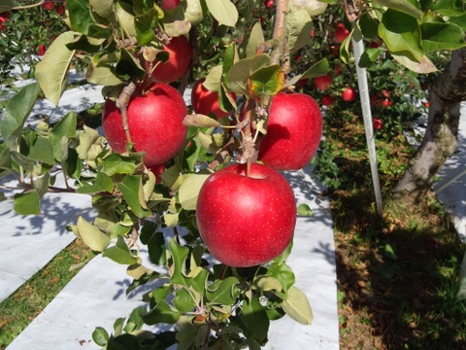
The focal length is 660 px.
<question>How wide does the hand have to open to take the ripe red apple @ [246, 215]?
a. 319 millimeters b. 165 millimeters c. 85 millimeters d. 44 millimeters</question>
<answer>c. 85 millimeters</answer>
